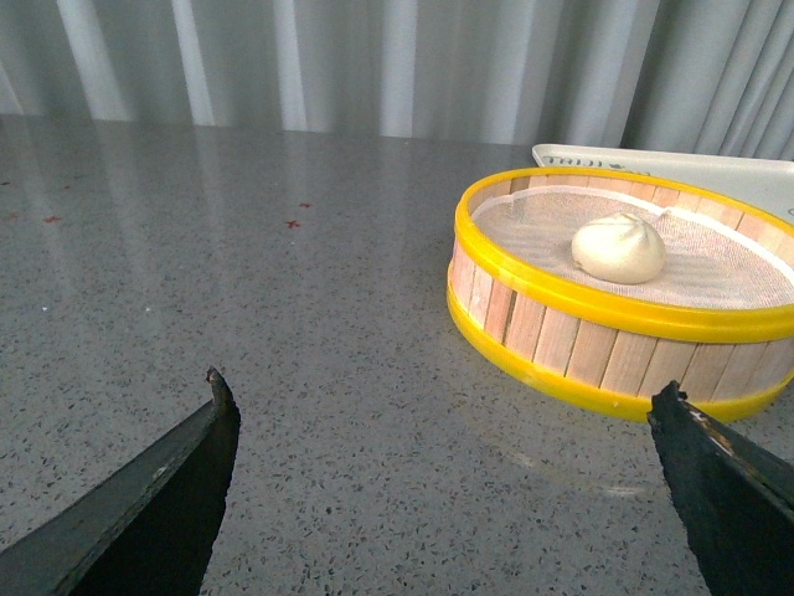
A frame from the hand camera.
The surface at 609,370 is 26 mm above the work surface.
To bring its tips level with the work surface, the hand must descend 107 mm.
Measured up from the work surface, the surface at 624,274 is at 37 mm.
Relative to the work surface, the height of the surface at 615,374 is 25 mm.
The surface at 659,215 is 42 mm above the work surface.
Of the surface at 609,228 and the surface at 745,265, the surface at 609,228 is higher.
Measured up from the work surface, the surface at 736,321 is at 62 mm.
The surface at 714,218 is 51 mm above the work surface.
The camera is 178 mm above the work surface.
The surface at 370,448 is 0 mm above the work surface.
